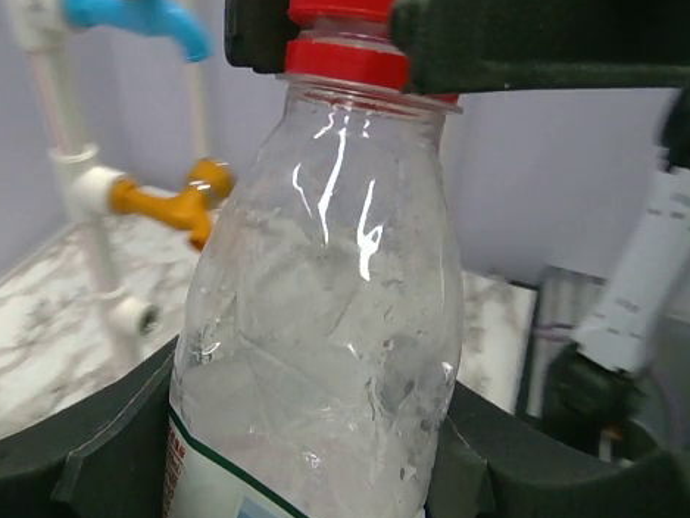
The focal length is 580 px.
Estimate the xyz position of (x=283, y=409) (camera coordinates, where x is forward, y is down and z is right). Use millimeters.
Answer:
(89, 24, -10)

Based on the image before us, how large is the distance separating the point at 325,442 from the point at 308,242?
0.101ft

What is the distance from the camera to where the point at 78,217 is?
47.7 centimetres

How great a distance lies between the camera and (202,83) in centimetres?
85.1

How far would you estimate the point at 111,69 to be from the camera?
0.94m

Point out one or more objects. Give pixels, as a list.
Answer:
- clear bottle [317, 358]

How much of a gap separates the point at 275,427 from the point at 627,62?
0.307 feet

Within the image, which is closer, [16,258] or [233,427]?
[233,427]

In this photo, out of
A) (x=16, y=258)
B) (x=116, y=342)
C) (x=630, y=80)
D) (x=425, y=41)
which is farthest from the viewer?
(x=16, y=258)

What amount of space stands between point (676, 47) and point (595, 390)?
1.660 feet

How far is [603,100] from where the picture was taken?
0.74 metres

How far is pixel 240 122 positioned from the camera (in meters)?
0.94

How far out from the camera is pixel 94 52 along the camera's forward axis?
2.936ft

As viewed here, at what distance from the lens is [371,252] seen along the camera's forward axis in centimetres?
9.0

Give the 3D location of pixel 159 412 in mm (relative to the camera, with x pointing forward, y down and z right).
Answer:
(106, 29, -35)

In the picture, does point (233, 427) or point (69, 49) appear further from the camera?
point (69, 49)

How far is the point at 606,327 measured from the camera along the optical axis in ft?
1.77

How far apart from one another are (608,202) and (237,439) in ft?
2.70
